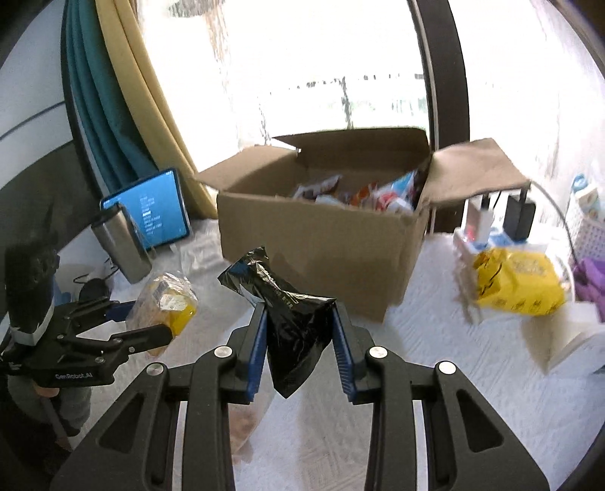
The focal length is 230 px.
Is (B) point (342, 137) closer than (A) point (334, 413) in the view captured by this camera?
No

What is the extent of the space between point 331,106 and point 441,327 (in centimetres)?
181.6

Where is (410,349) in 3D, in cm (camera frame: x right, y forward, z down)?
(11.8, 21.1, 10.9)

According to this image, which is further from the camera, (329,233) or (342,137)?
(342,137)

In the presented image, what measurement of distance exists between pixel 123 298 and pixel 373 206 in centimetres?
47.9

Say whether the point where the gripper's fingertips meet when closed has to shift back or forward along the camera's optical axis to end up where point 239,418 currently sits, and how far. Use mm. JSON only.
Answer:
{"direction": "forward", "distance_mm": 31}

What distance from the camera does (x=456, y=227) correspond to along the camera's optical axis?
413 mm

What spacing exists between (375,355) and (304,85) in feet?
6.452

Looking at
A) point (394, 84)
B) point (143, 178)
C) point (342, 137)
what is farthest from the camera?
point (394, 84)

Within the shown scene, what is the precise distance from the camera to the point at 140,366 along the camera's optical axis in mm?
240

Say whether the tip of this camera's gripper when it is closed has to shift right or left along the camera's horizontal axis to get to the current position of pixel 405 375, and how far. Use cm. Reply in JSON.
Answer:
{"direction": "right", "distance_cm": 3.2}

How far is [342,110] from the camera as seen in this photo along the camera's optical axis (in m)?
1.573

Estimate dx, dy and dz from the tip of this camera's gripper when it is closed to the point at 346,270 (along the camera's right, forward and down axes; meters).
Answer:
(0.047, 0.105, -0.012)

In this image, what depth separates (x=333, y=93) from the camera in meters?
1.504

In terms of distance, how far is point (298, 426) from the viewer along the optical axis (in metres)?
0.170

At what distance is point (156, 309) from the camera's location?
161 mm

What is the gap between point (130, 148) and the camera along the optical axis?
42.1 cm

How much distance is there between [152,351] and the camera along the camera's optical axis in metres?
0.167

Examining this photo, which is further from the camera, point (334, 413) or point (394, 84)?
point (394, 84)

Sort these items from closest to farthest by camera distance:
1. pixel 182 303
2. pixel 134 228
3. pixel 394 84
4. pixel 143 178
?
pixel 182 303
pixel 134 228
pixel 143 178
pixel 394 84

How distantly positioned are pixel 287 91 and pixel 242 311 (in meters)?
1.882

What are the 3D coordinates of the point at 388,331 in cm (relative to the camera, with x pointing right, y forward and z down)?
(10.1, 23.7, 9.5)

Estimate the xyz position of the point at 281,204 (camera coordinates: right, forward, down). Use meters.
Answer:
(-0.019, 0.256, -0.047)

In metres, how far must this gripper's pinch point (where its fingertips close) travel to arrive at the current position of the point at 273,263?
0.173

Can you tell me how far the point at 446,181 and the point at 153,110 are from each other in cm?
53.5

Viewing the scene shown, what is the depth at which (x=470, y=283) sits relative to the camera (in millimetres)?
230

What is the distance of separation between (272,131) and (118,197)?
1.703 metres
